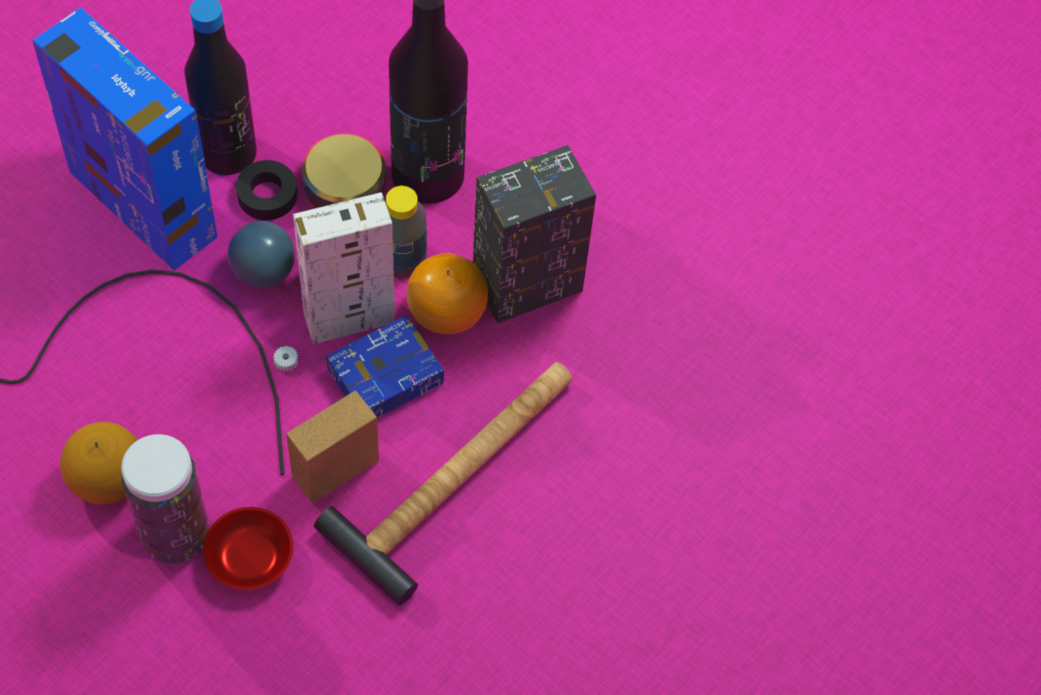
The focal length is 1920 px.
width of the bowl?
=> about 0.3 feet
Is the roll of tape's width under 0.3 feet?
=> yes
